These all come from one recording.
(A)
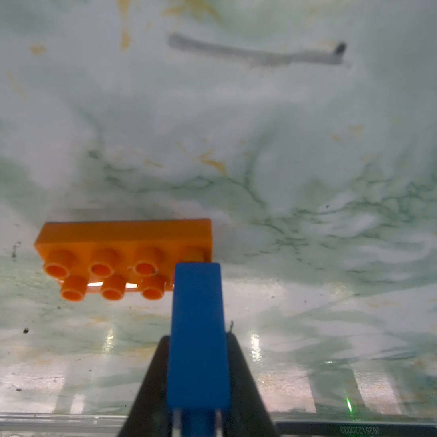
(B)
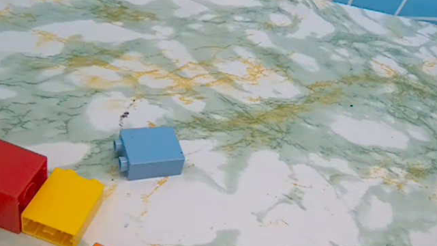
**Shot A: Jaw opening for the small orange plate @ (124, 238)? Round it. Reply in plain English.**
It's about 1 in across.

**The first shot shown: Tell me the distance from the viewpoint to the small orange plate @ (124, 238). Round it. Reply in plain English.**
The small orange plate @ (124, 238) sits about 4 in away.

